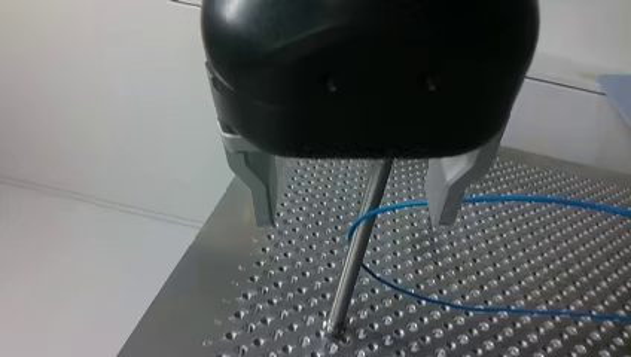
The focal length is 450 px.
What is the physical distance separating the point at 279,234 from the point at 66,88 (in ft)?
3.821

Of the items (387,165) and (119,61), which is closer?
(387,165)

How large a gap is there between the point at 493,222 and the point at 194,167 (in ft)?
3.427

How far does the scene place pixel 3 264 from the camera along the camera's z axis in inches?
48.07

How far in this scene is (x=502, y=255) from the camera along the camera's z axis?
0.465m

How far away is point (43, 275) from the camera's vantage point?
4.000 ft

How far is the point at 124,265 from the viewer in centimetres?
131.7

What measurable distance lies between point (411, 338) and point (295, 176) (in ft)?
0.802

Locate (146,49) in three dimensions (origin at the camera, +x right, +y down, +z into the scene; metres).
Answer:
(-0.463, -0.380, 1.208)

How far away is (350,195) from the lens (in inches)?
20.18

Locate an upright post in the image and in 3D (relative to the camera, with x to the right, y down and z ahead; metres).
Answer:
(350, 287), at (0.021, 0.066, 0.312)

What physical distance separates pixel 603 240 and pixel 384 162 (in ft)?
1.333

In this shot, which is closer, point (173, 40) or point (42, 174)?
point (173, 40)

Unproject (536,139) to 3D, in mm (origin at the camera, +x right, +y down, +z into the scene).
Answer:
(562, -140, 1183)

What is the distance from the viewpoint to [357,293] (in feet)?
1.227

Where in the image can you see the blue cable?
[523,200]

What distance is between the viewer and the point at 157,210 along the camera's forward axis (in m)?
1.480

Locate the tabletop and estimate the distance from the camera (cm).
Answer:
[523,268], 45.1 cm

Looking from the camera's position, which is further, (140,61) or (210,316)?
(140,61)

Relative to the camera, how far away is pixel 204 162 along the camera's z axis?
4.484 ft
